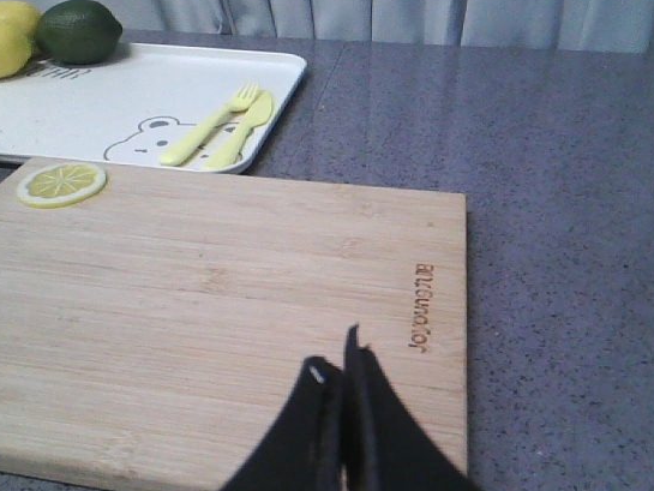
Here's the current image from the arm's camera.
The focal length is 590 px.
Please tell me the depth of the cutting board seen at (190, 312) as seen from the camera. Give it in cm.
31.6
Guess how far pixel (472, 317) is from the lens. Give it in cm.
33.3
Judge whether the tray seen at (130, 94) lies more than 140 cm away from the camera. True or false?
False
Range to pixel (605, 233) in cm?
39.9
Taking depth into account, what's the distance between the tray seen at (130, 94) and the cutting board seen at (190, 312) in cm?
34.8
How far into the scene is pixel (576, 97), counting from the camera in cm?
58.3
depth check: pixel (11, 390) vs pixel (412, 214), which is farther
pixel (412, 214)
